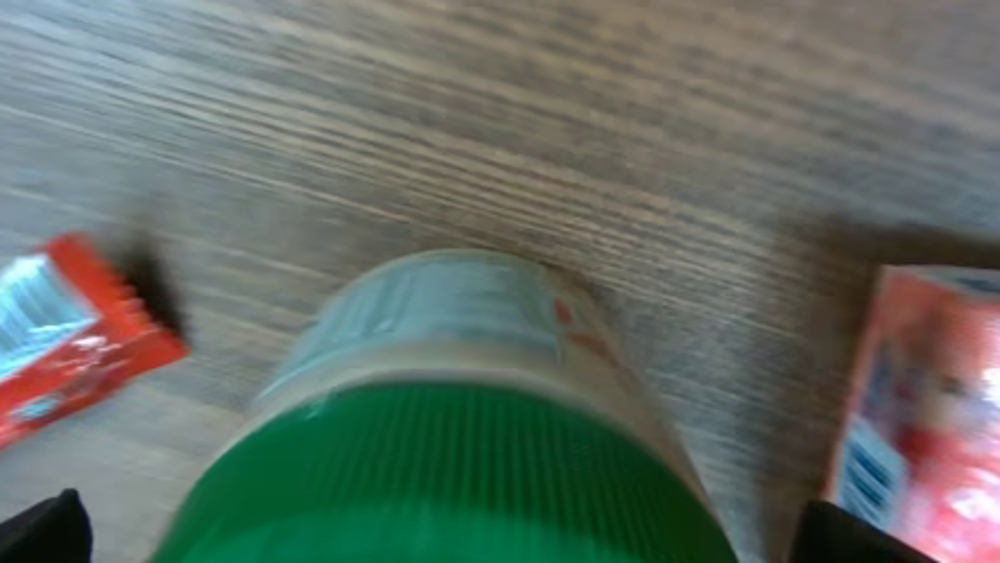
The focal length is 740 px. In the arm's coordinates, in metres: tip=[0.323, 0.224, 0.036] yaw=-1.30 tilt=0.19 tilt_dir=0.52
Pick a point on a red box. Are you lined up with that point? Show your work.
Red box: at (989, 426)
Going straight down, the gripper lands at: (451, 388)
Offset right in the image ≈ 0.080 m
Offset up in the image ≈ 0.009 m (measured in the arm's xy plane; from this camera angle, the point appears below the landing spot)
Image right, in the arm's axes = (cos(yaw), sin(yaw)) = (cos(-1.30), sin(-1.30)) = (0.267, -0.964)
Image up, in the arm's axes = (-sin(yaw), cos(yaw)) = (0.964, 0.267)
Move = offset right × image right + offset up × image up = 0.080 × (0.267, -0.964) + 0.009 × (0.964, 0.267) = (0.030, -0.075) m
Goal = tip + move = (0.323, 0.224) + (0.030, -0.075) = (0.353, 0.149) m
Length of the move = √(0.030² + (-0.075)²) = 0.081 m
Lined up (within 0.02 m)? 0.081 ≥ 0.02, so no
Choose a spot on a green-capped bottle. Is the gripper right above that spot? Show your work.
Green-capped bottle: at (446, 473)
Going straight down, the gripper lands at: (451, 388)
Offset right in the image ≈ 0.002 m
Offset up in the image ≈ 0.023 m (measured in the arm's xy plane; from this camera angle, the point appears below the landing spot)
Image right, in the arm's axes = (cos(yaw), sin(yaw)) = (cos(-1.30), sin(-1.30)) = (0.267, -0.964)
Image up, in the arm's axes = (-sin(yaw), cos(yaw)) = (0.964, 0.267)
Move = offset right × image right + offset up × image up = 0.002 × (0.267, -0.964) + 0.023 × (0.964, 0.267) = (0.023, 0.004) m
Goal = tip + move = (0.323, 0.224) + (0.023, 0.004) = (0.346, 0.228) m
Length of the move = √(0.023² + 0.004²) = 0.023 m
Lined up (within 0.02 m)? 0.023 ≥ 0.02, so no
